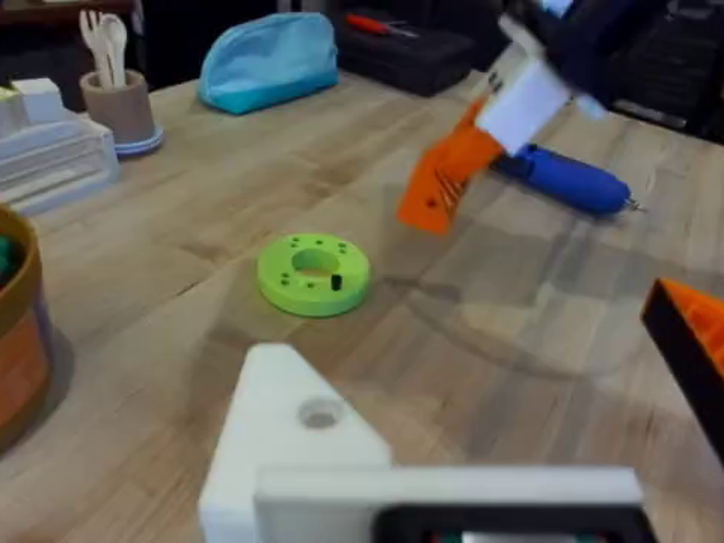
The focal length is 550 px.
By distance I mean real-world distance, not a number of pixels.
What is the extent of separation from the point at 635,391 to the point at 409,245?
8.79 inches

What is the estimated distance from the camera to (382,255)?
48.7 cm

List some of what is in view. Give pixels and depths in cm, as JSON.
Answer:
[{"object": "blue pouch", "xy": [269, 61], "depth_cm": 70.5}]

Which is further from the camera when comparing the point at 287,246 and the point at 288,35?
the point at 288,35

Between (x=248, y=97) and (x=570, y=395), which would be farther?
(x=248, y=97)

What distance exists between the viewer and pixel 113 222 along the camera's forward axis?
1.579ft

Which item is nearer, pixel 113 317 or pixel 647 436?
pixel 647 436

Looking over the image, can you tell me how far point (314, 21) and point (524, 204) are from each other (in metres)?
0.389

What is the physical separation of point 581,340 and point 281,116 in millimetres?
464

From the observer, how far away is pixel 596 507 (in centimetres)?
7.7

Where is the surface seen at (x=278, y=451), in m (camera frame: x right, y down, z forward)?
(-0.015, 0.033, 0.100)

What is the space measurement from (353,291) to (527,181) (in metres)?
0.309

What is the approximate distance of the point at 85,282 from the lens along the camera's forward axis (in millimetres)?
416

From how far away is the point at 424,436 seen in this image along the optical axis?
338 millimetres

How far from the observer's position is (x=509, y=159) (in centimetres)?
62.8

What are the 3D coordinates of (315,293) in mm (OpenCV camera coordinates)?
(-34, 16, 407)

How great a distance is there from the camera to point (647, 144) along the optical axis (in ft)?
2.573

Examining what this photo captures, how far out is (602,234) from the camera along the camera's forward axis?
561 millimetres
